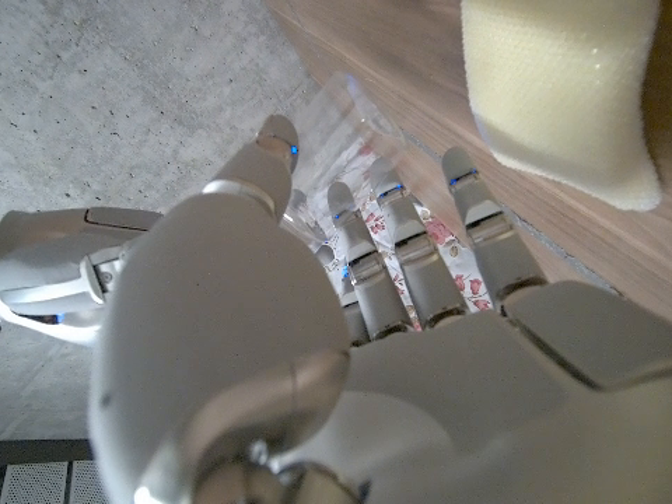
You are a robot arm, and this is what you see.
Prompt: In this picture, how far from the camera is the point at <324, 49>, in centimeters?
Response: 47.2 cm from the camera.

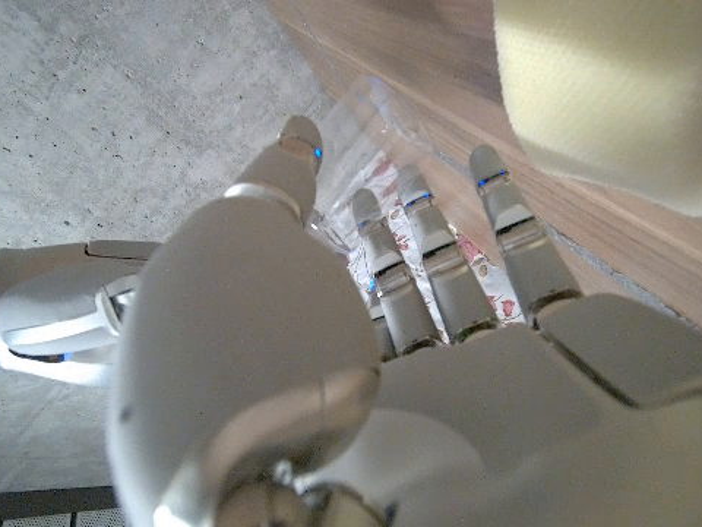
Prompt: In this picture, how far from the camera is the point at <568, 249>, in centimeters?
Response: 27.0 cm from the camera.

